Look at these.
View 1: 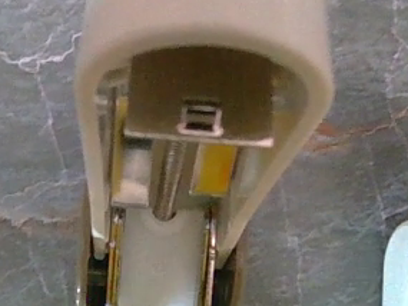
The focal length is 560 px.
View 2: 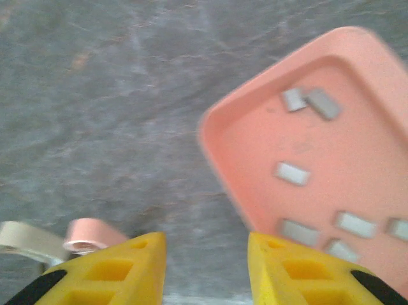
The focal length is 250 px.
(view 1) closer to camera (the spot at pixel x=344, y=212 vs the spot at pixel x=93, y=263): The spot at pixel x=93, y=263
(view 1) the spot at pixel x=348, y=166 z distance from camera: 0.12 m
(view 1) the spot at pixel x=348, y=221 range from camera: 0.12 m
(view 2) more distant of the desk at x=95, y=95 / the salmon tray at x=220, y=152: The desk
